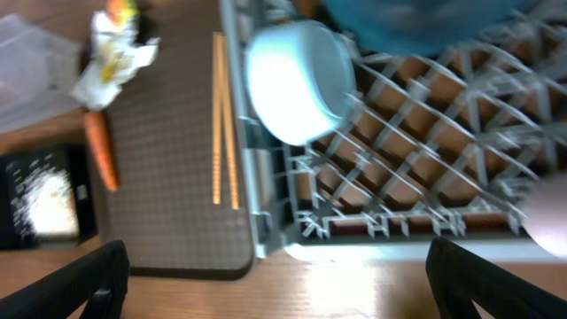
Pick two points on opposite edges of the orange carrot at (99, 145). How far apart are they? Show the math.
True size ≈ 13.4 cm
Edges: (92, 112), (111, 191)
Size in pixels = √((111 - 92)² + (191 - 112)²) = 81 px
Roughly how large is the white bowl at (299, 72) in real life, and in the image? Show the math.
True size ≈ 10.0 cm
Edges: (287, 25), (315, 138)
Size in pixels = √((315 - 287)² + (138 - 25)²) = 116 px
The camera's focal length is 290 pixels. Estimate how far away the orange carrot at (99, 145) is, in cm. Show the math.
Depth = focal length × true size / size in pixels = 290 × 13.4 / 81 = 48.0 cm
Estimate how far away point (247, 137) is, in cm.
28.7
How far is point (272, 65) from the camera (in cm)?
23.1
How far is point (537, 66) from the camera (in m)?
0.263
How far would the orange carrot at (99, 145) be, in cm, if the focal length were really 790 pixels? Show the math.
Depth = focal length × true size / size in pixels = 790 × 13.4 / 81 = 130.7 cm
